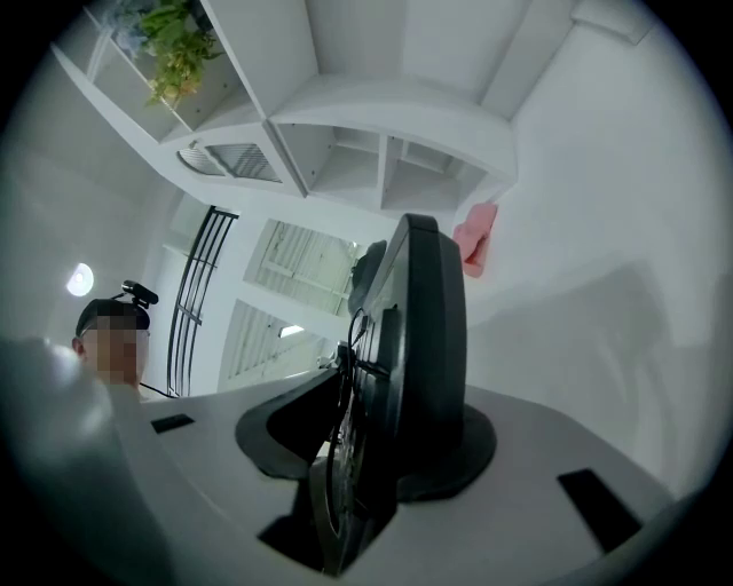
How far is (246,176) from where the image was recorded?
48.7 cm

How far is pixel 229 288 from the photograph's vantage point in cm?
173.1

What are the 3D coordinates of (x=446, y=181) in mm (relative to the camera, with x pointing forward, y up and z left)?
(486, 355, -252)

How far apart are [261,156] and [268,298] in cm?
163.8

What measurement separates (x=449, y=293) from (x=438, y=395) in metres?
0.036

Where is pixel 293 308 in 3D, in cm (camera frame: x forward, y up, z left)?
(172.4, -19.6, 78.7)

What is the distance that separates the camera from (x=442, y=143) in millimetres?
217

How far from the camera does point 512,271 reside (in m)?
0.215

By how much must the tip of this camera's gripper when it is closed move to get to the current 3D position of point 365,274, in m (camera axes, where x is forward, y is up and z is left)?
(0.752, 0.131, 0.008)

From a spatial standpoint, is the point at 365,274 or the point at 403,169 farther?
the point at 365,274

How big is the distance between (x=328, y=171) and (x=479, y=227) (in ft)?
1.620

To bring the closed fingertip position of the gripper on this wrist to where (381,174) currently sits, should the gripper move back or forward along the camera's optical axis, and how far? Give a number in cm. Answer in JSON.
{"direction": "forward", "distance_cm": 24.7}

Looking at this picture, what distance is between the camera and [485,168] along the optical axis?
22.3 centimetres

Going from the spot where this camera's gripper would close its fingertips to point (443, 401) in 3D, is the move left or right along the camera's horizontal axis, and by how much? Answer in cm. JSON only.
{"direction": "right", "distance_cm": 3.2}

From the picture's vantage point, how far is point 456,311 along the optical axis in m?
0.059

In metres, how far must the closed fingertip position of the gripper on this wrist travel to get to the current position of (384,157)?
0.377

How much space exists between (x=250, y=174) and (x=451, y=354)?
74.4 cm

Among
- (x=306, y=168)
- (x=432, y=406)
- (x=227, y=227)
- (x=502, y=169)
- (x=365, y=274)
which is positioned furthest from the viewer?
(x=227, y=227)

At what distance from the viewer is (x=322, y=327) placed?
1710 mm

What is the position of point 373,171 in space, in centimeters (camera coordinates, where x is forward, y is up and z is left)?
(50.1, 38.7, -1.6)

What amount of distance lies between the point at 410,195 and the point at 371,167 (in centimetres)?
16.5

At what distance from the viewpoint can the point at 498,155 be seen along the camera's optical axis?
213mm

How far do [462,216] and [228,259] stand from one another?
2339 mm

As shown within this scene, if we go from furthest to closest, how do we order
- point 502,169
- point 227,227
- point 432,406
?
1. point 227,227
2. point 502,169
3. point 432,406

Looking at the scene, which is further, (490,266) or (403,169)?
(403,169)

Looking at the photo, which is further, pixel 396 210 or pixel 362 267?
pixel 362 267

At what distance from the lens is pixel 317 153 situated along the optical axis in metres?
0.443
